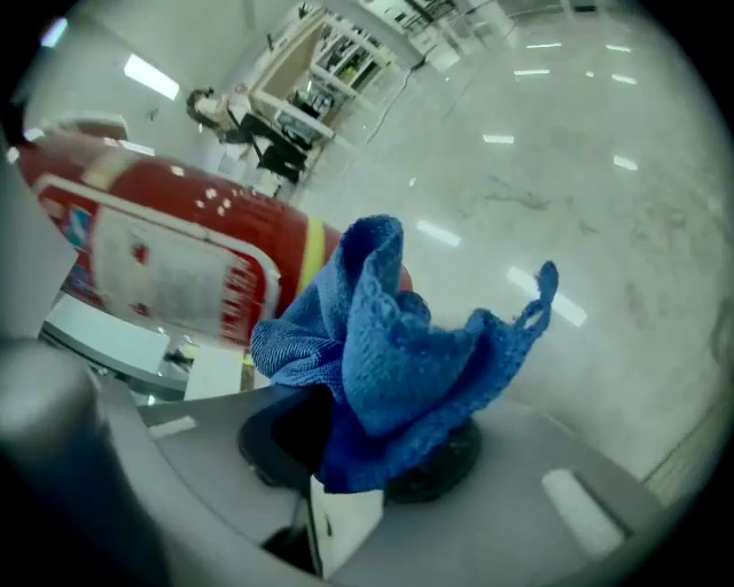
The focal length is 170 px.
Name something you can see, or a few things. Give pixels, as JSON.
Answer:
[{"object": "red cylinder", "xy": [172, 252]}, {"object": "bunched cloth", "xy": [390, 344]}]

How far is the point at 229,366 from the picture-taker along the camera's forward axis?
0.843 m
